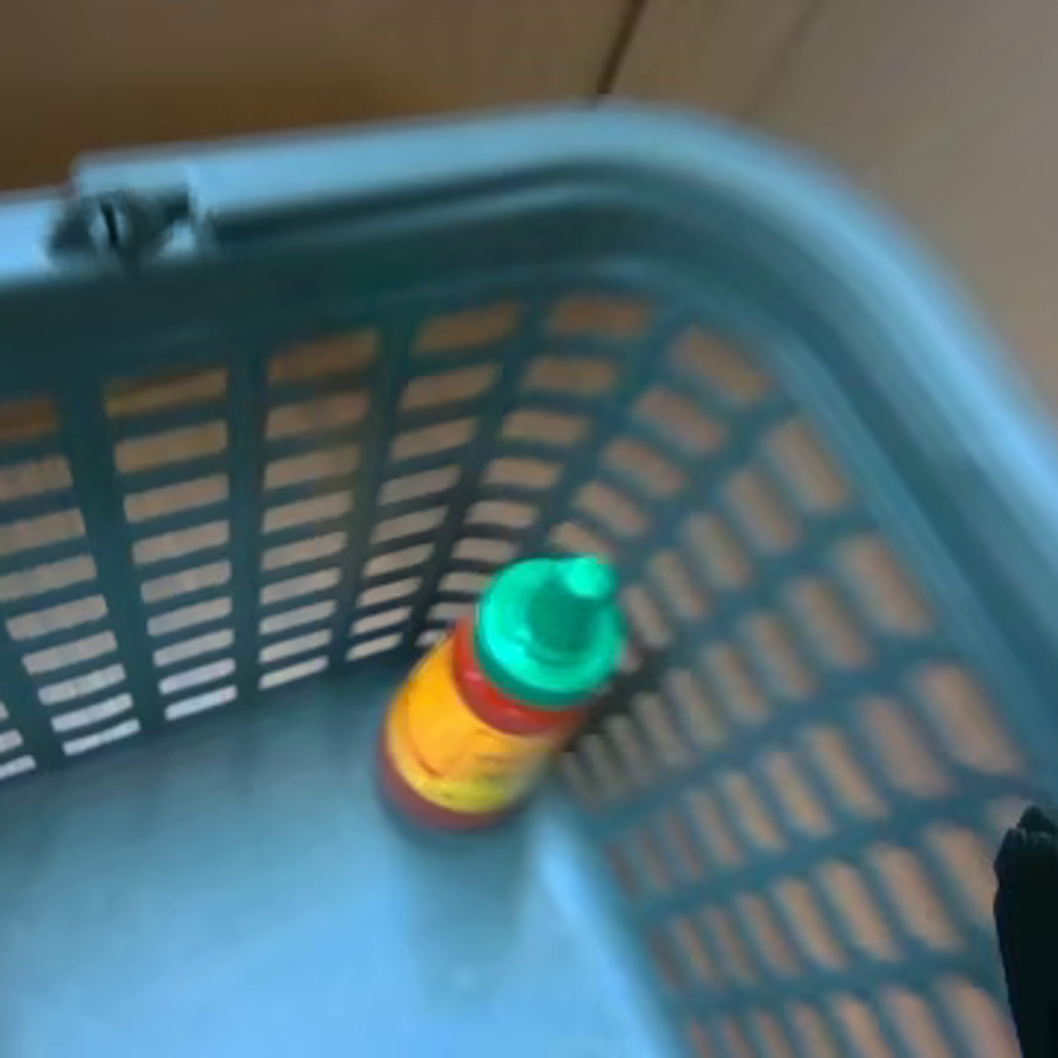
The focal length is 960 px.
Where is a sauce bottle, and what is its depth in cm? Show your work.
Location: (492, 700)
Endpoints: (442, 641), (569, 736)
Size in the image = sqrt((569 - 442)**2 + (736 - 641)**2) = 159 px
Physical size ~ 4.8 cm
Distance from the camera = focal length * physical size / size in the image = 960 * 4.8 / 159 = 29.0 cm
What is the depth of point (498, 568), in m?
0.348
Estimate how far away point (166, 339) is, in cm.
19.2
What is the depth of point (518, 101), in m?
0.493
